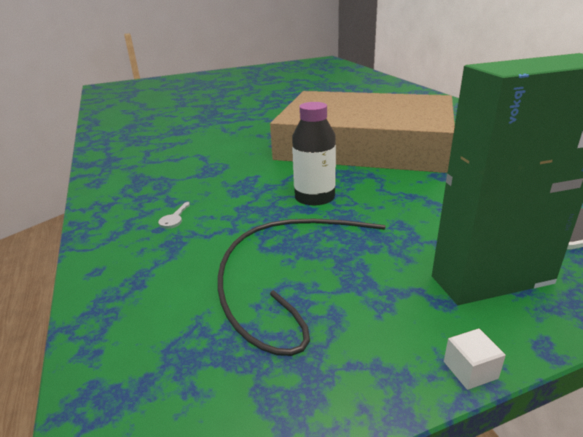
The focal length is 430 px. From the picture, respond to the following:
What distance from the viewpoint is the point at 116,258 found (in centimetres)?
42.4

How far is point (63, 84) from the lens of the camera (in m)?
2.301

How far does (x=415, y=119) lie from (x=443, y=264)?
0.951 ft

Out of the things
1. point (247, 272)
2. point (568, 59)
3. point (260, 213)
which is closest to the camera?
point (568, 59)

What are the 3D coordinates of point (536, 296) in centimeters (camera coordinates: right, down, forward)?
(20.0, 6.4, 35.1)

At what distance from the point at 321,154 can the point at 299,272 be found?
0.144 metres

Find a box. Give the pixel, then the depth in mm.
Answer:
(377, 130), 558 mm

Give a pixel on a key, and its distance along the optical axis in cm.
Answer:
[173, 218], 48.0 cm

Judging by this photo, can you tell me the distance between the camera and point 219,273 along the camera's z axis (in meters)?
0.388

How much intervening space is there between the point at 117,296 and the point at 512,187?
32.7 cm

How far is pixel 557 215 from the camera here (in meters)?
0.323

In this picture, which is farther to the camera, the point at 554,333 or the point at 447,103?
the point at 447,103

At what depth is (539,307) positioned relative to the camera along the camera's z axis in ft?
1.115

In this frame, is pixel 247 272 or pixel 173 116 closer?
pixel 247 272

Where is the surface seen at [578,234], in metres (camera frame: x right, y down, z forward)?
(0.275, 0.015, 0.412)

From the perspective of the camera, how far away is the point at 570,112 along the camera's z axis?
11.01 inches

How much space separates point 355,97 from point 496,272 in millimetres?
428

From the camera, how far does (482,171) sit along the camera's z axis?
28.8 cm

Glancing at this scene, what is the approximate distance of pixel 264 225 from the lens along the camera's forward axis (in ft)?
1.501
